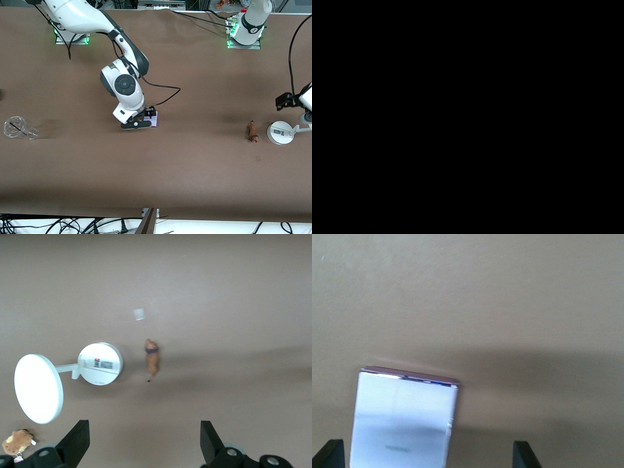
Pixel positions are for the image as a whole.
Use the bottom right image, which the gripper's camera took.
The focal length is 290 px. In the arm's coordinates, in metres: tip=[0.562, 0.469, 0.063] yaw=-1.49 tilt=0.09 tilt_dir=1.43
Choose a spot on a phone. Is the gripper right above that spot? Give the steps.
Phone: pixel (404, 432)
Where the gripper would land: (441, 416)
Error right in the image ≈ -0.028 m
Error up in the image ≈ -0.012 m
Image right, in the arm's axes = (cos(yaw), sin(yaw)) = (cos(-1.49), sin(-1.49)) = (0.081, -0.997)
Image up, in the arm's axes = (-sin(yaw), cos(yaw)) = (0.997, 0.081)
Move = error right × image right + error up × image up = -0.028 × (0.081, -0.997) + (-0.012) × (0.997, 0.081) = (-0.014, 0.027) m
Goal = tip + move = (0.562, 0.469) + (-0.014, 0.027) = (0.548, 0.496) m
Distance to move = √((-0.014)² + 0.027²) = 0.030 m
Lined up (within 0.02 m)? 0.030 ≥ 0.02, so no
